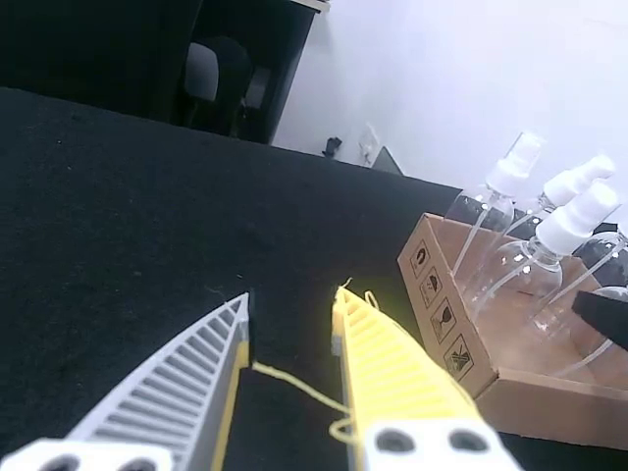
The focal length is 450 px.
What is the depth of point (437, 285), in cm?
32.1
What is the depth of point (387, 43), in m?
1.576
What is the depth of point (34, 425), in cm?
19.2
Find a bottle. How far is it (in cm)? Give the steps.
Pixel: (485, 210)
Endpoints: (467, 189), (512, 223)
Size in the image = √((512 - 467)² + (223 - 189)²) = 56 px
Physical size ≈ 3.7 cm
Depth = focal length × physical size / size in the image = 450 × 3.7 / 56 = 29.7 cm
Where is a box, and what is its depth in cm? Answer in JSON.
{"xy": [524, 402], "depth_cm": 25.3}
